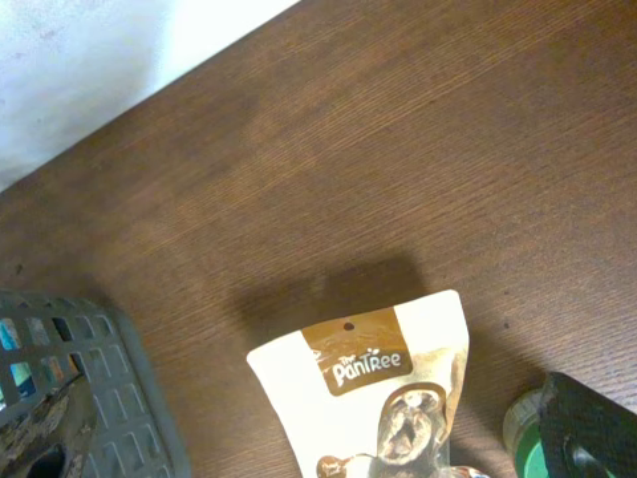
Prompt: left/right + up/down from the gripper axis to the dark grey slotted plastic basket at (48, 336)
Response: left 20.1 cm / down 12.6 cm

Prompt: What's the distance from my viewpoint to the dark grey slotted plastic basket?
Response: 31.5 cm

